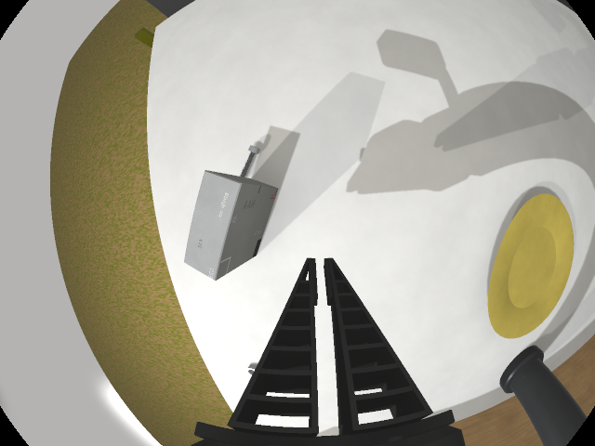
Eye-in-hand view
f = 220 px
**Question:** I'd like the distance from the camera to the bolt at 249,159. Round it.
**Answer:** It's about 21 cm away.

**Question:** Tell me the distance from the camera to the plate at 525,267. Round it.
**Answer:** Close to 15 cm.

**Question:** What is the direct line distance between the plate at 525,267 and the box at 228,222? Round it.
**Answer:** Looks like 33 cm.

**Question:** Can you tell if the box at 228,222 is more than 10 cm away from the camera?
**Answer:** Yes

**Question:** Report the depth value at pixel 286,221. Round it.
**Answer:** Its depth is about 22 cm.

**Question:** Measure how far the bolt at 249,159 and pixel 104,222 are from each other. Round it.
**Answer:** Somewhere around 220 cm.

